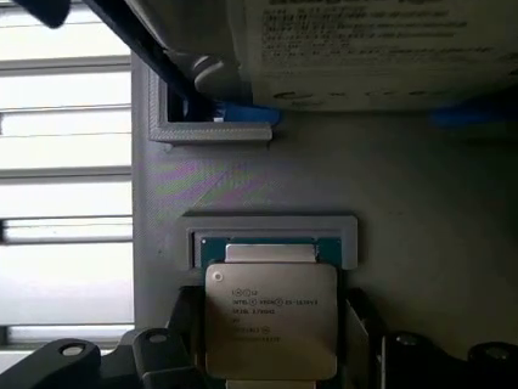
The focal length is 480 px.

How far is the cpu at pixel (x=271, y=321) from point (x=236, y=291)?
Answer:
Roughly 1.5 centimeters.
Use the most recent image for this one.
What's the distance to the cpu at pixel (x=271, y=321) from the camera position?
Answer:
Roughly 15.3 centimeters.
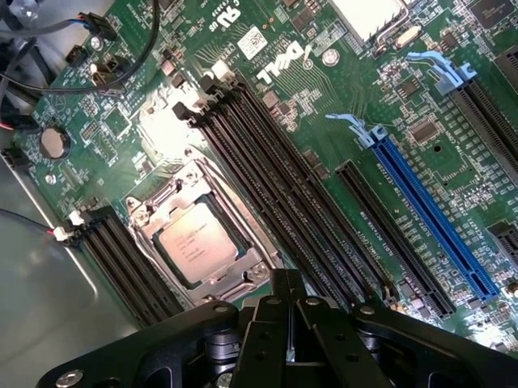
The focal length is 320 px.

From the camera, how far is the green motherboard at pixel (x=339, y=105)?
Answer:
Roughly 15.8 centimeters.
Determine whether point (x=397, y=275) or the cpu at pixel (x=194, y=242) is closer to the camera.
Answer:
Point (x=397, y=275).
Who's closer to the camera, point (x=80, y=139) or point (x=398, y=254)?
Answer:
Point (x=398, y=254).
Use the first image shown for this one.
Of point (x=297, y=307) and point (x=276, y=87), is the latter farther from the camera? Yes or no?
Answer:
No.
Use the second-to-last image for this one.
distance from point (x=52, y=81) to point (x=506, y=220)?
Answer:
Roughly 16.7 centimeters.
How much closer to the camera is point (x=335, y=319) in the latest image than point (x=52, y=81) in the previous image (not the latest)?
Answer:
6.8 centimeters.
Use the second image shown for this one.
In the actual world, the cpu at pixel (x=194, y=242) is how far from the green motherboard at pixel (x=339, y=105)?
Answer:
Roughly 11.3 centimeters.
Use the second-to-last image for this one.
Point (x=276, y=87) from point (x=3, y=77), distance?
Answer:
Roughly 11.8 centimeters.
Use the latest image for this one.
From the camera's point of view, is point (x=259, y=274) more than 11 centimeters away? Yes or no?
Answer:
Yes.
